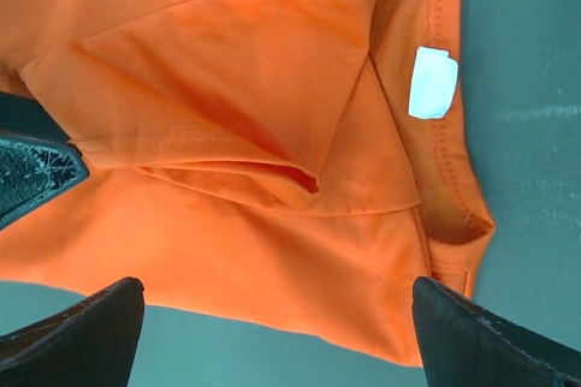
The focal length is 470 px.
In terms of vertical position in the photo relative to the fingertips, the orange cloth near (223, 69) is further up.
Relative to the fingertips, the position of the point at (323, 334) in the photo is lower.
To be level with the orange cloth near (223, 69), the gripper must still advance 10.9 centimeters.
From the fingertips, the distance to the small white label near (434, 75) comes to 10.7 centimeters.
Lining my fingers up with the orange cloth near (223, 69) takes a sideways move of 2.5 centimeters left.
